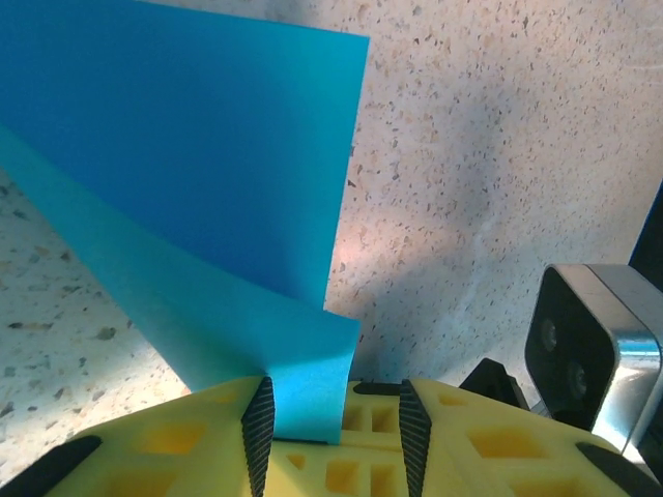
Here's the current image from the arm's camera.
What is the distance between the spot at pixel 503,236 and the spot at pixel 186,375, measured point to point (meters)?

about 0.174m

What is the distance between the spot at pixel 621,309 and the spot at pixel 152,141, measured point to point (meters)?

about 0.115m

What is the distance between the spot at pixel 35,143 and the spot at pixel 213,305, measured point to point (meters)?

about 0.046m

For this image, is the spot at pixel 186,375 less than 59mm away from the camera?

no

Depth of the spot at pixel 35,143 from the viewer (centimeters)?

about 7.0cm

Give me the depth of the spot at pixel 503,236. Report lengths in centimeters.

about 21.5cm

